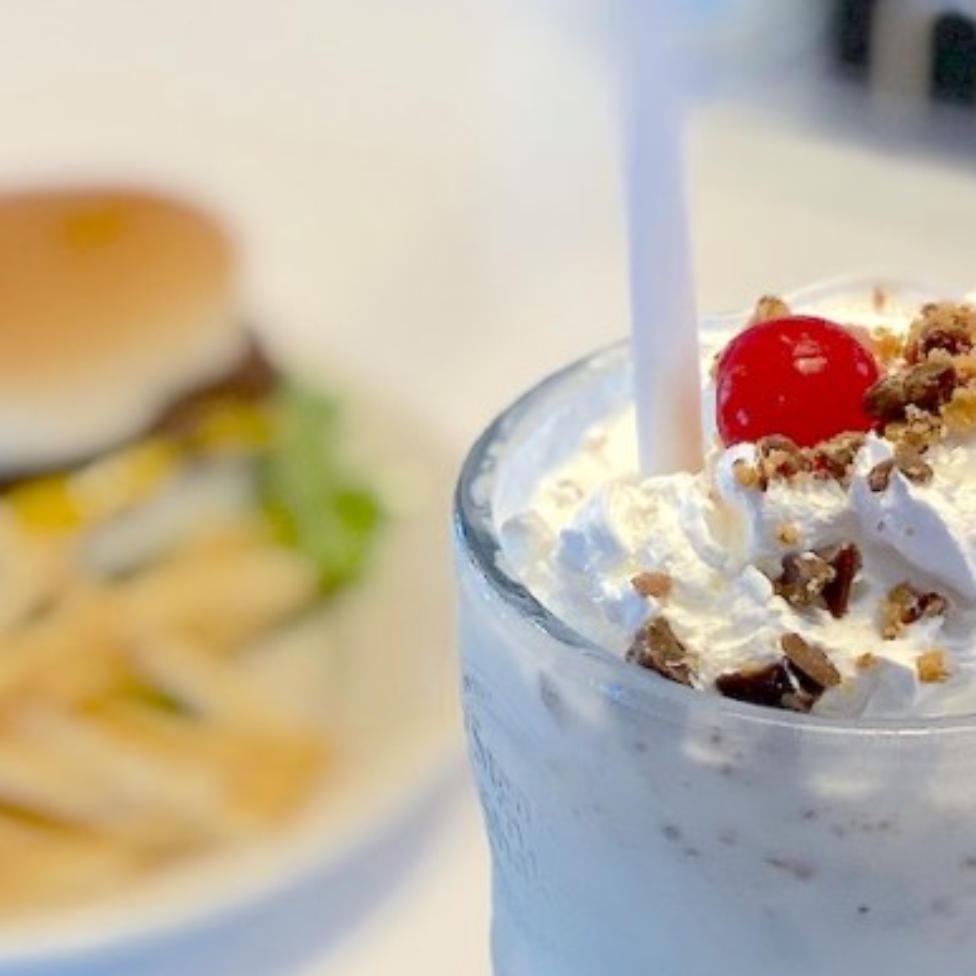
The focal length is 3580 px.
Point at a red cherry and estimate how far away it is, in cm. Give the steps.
Position in the image: (795, 382)
Opposite edges: (720, 392), (878, 369)
Size in the image = sqrt((878 - 720)^2 + (392 - 369)^2) = 160 px
Real size: about 1.8 cm
Depth = focal length * real size / size in the image = 3580 * 1.8 / 160 = 40.3 cm
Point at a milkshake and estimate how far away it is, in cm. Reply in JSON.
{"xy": [830, 929], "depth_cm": 40.4}
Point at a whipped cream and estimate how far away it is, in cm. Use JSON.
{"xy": [962, 535], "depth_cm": 39.4}
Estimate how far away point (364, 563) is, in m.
0.701
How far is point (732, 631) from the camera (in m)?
0.400
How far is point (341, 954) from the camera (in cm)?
62.6
